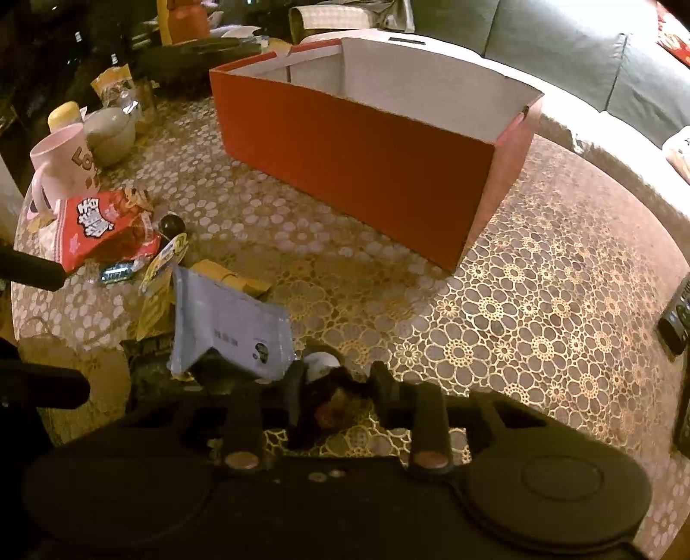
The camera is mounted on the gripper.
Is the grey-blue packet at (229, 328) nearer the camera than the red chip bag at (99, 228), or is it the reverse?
grey-blue packet
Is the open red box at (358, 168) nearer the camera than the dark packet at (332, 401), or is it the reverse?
dark packet
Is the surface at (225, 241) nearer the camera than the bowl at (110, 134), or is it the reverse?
surface at (225, 241)
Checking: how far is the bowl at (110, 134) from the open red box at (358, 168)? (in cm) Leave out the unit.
34.9
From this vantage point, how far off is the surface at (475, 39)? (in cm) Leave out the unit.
106.1
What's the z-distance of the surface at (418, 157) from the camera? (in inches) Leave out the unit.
6.6
